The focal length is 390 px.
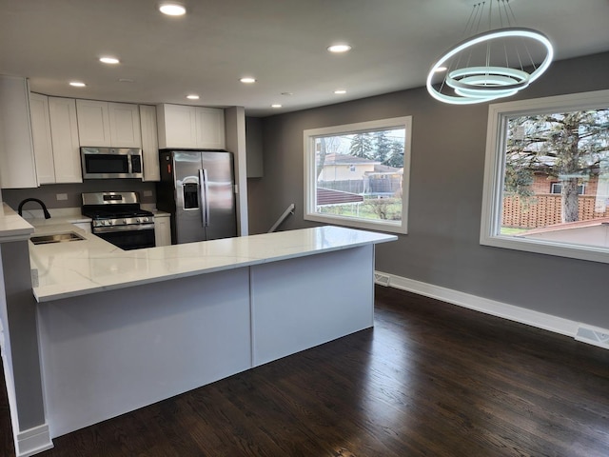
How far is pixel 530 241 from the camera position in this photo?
3.72 meters

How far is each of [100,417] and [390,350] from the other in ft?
6.94

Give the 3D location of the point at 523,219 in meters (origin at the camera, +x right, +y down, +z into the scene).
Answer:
(2.16, -0.09, 3.84)

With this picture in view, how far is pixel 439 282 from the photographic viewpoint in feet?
14.7

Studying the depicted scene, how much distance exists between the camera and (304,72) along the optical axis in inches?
143

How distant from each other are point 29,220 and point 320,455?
4557mm

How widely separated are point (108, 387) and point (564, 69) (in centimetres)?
423

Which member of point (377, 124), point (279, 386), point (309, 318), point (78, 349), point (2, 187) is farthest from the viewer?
point (377, 124)

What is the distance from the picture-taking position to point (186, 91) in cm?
447

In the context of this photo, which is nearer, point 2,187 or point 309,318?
point 309,318

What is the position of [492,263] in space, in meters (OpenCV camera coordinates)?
(1.91, 0.35, 3.97)

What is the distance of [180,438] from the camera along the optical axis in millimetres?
2166

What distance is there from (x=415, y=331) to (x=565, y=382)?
3.86ft

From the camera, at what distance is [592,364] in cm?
298

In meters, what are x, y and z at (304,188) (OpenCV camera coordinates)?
(0.01, -0.62, 6.16)

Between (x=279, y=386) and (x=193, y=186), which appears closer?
(x=279, y=386)

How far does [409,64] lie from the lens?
133 inches

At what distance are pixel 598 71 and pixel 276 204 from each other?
15.4 ft

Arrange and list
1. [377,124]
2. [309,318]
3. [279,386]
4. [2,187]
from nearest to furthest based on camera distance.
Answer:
[279,386]
[309,318]
[2,187]
[377,124]

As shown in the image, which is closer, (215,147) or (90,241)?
(90,241)

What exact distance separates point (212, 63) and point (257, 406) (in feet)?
8.79

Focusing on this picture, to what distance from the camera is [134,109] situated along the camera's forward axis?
17.3 ft

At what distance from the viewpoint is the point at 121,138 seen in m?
5.20
